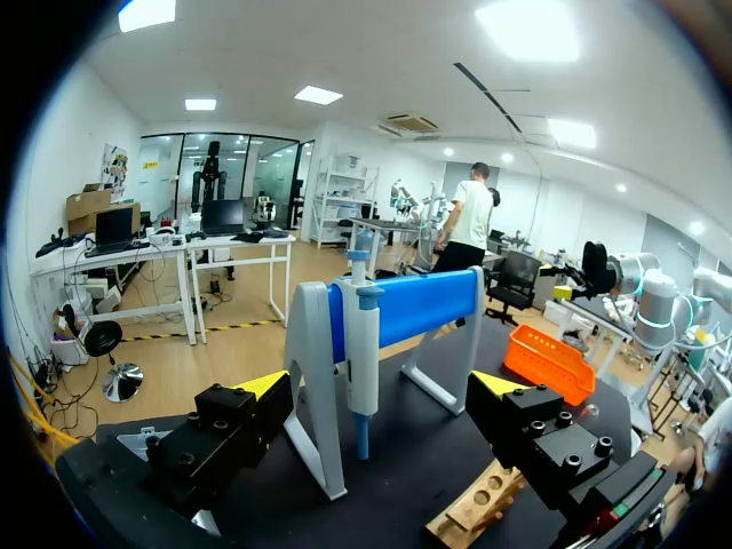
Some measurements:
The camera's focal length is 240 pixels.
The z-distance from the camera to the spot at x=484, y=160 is four hundred sixty-six centimetres.
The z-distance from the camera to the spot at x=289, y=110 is three hundred thirty-eight centimetres.
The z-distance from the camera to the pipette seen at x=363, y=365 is nineteen centimetres.
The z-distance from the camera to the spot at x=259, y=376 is one hundred thirty-three centimetres.
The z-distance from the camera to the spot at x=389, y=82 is two hundred seventeen centimetres.
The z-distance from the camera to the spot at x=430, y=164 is five hundred seventy-nine centimetres.
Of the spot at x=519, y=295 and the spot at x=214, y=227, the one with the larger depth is the spot at x=519, y=295.
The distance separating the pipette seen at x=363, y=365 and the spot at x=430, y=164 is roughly six hundred sixty-seven centimetres.
